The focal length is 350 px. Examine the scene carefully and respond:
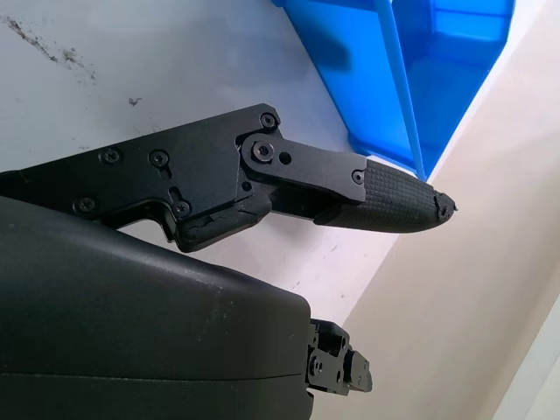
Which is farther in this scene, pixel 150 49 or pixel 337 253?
pixel 337 253

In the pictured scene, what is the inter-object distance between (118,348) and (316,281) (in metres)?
0.33

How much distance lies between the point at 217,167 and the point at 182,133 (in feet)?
0.04

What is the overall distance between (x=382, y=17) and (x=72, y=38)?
11.8 centimetres

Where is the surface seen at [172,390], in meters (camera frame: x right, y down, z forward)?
(-0.020, 0.032, 0.060)

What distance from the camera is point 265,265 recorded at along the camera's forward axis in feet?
0.93

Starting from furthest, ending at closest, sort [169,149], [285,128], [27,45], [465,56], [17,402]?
[465,56] → [285,128] → [27,45] → [169,149] → [17,402]

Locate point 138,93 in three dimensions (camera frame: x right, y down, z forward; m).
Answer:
(-0.062, -0.050, 0.144)

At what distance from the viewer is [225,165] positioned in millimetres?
81

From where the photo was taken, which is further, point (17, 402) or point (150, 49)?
point (150, 49)

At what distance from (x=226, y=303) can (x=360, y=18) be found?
0.14 meters

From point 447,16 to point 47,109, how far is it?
0.33 m

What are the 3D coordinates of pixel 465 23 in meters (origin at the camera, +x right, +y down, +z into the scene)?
(0.161, -0.170, 0.308)

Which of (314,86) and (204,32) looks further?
(314,86)

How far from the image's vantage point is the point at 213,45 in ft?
0.53

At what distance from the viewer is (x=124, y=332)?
0.06 m

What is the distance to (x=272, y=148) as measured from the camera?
8.5 cm

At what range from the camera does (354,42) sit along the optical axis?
0.17m

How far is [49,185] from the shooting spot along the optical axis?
67 millimetres

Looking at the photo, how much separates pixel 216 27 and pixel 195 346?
14.8 centimetres

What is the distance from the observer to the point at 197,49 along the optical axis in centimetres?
15.6

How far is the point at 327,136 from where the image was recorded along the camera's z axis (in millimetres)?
271

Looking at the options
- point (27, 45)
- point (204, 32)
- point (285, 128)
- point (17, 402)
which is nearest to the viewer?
point (17, 402)
